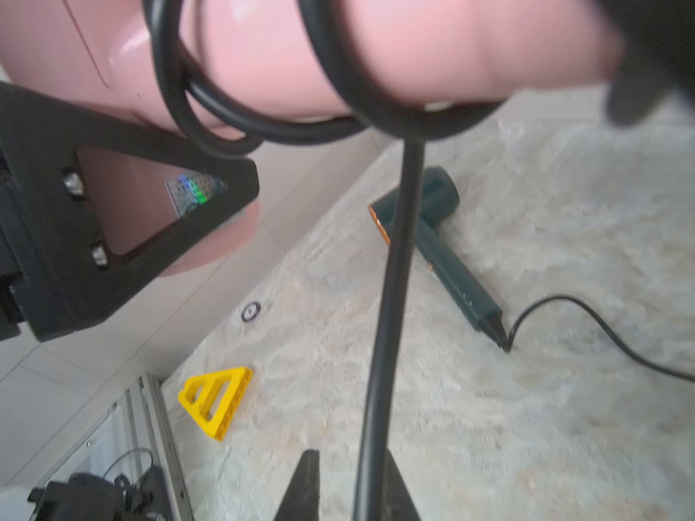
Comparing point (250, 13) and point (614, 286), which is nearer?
point (250, 13)

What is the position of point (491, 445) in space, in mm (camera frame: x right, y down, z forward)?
(129, 154, 293)

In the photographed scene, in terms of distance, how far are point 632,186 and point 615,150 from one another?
0.07 meters

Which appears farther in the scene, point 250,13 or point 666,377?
point 666,377

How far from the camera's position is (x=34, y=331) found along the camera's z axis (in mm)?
106

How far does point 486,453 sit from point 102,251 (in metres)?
0.32

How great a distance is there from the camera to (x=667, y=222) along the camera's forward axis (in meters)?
0.34

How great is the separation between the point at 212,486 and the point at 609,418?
43.4cm

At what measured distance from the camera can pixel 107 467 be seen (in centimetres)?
52.2

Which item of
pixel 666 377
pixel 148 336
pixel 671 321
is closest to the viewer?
pixel 666 377

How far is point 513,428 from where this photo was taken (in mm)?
293

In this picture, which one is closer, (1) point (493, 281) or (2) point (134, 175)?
(2) point (134, 175)

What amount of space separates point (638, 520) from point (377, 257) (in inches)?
14.75

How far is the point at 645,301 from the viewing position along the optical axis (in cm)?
30.4

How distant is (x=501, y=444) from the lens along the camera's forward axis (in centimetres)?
29.0

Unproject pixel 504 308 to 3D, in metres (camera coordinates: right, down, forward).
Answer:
(0.172, 0.051, 0.367)

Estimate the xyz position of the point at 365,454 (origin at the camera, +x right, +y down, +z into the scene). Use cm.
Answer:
(0.4, 4.1, 7.3)

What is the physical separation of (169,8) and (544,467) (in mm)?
345

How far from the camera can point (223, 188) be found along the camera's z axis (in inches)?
5.94

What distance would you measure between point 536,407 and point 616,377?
6.7 cm

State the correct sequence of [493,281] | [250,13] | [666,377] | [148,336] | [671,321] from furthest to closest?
[148,336]
[493,281]
[671,321]
[666,377]
[250,13]

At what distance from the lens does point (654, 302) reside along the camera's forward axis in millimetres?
301

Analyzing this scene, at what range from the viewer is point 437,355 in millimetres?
372
